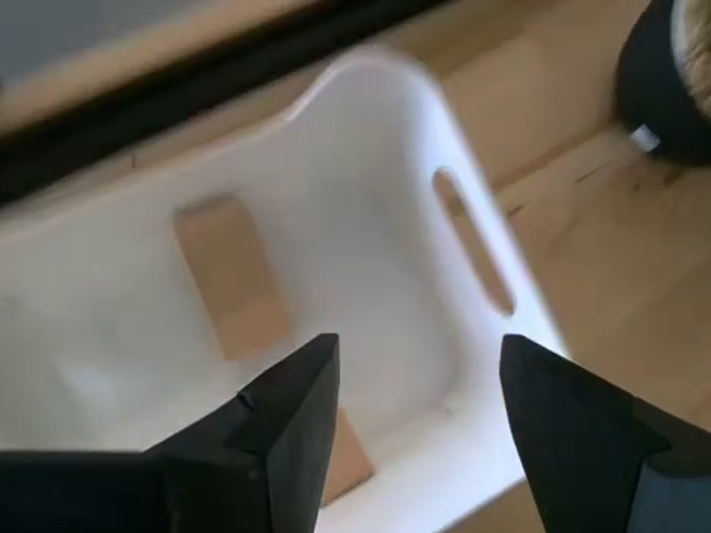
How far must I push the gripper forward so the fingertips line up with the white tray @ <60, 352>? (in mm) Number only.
75
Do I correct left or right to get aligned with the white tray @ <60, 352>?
left
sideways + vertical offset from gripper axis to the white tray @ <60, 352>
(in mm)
left by 140, down by 40
